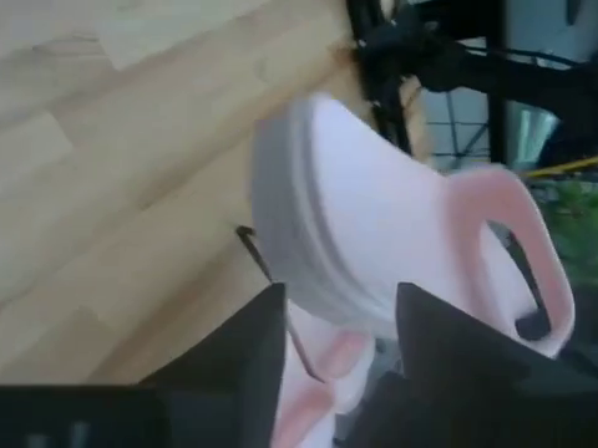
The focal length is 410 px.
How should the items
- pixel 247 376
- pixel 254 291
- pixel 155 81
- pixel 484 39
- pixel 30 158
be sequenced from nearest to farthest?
pixel 247 376, pixel 30 158, pixel 155 81, pixel 254 291, pixel 484 39

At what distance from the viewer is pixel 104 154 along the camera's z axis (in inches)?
16.83

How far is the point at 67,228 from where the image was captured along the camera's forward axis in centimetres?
41.3

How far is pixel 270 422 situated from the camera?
0.08 m

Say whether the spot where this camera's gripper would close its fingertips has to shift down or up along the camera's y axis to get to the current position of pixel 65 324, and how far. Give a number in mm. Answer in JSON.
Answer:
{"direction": "down", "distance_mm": 84}

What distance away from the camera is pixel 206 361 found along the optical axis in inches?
2.56

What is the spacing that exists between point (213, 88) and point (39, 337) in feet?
1.09

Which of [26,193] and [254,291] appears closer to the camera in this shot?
[26,193]

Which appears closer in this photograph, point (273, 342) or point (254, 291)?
point (273, 342)

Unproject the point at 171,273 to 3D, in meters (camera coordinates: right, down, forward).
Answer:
(-0.156, 0.060, 0.503)

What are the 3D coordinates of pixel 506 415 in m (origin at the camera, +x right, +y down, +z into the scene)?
(0.030, 0.028, 0.058)

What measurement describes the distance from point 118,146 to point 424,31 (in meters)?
0.48

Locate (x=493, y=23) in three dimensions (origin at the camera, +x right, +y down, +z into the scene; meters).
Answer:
(0.374, -0.385, 0.765)

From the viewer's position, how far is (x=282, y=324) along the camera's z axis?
0.09 meters

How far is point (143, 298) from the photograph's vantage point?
48.2cm

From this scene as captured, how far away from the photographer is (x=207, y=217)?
528 mm

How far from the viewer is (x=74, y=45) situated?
39.3cm

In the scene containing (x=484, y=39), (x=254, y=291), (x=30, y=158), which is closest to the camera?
(x=30, y=158)

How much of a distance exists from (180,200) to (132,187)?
2.36 inches

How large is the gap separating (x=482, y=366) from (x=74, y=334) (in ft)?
1.52

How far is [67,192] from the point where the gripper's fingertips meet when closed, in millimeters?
388

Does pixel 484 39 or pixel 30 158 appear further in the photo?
pixel 484 39

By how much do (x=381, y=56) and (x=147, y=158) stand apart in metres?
0.43

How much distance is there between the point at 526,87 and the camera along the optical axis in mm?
521

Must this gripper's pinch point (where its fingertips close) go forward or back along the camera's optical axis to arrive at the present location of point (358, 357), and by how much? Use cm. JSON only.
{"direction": "forward", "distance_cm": 36.6}

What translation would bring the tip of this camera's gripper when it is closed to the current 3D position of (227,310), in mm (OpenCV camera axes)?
(-114, 102, 464)

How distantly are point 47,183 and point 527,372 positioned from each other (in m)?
0.44
